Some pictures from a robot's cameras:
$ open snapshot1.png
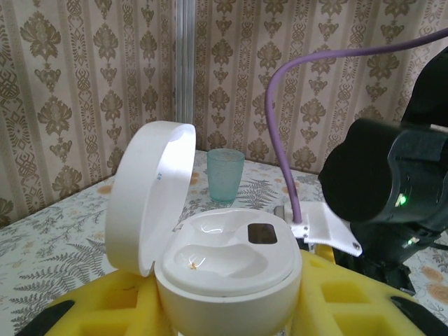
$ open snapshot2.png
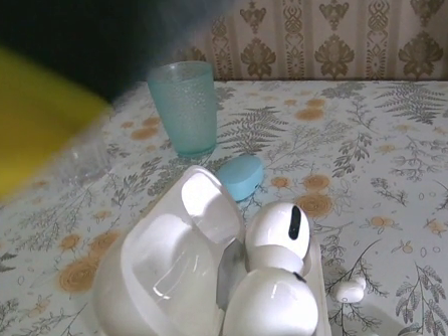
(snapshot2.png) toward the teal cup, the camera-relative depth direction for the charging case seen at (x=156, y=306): farther
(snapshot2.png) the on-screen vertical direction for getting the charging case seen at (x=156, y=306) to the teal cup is up
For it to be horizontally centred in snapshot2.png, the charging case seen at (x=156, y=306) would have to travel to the right.
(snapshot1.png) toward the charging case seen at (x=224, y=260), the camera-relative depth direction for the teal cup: closer
